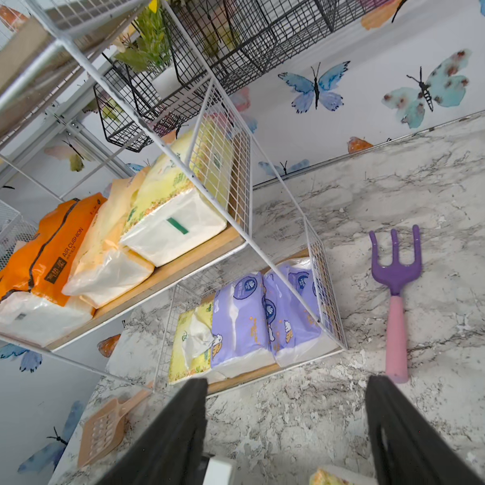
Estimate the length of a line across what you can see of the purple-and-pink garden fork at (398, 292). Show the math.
Real size ~ 21.0 cm
Opposite edges: (394, 228), (405, 382)
Apparent size = sqrt((405 - 394)**2 + (382 - 228)**2) = 154 px
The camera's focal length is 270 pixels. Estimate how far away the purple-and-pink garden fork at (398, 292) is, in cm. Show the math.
Distance from the camera = focal length * real size / apparent size = 270 * 21.0 / 154 = 36.8 cm
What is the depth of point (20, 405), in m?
0.587
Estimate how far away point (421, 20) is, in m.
0.446
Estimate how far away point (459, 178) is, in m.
0.451
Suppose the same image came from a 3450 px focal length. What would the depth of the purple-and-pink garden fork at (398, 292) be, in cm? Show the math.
Distance from the camera = focal length * real size / apparent size = 3450 * 21.0 / 154 = 470.5 cm
